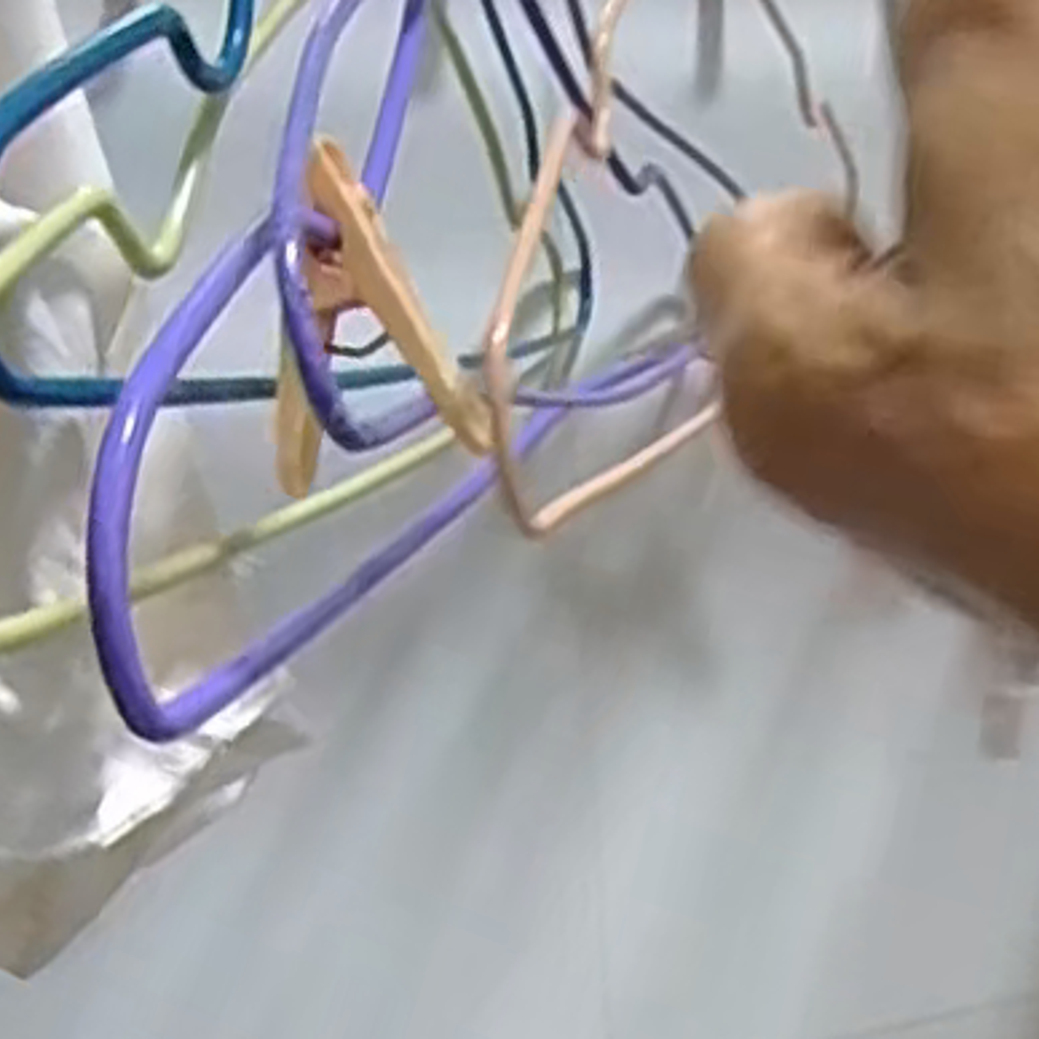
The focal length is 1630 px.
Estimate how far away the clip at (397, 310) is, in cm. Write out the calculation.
Opposite edges: (328, 138), (291, 497)
Real size ≈ 5.4 cm
Size in the image = √((328 - 291)² + (497 - 138)²) = 361 px
Depth = focal length · real size / size in the image = 1630 · 5.4 / 361 = 24.4 cm
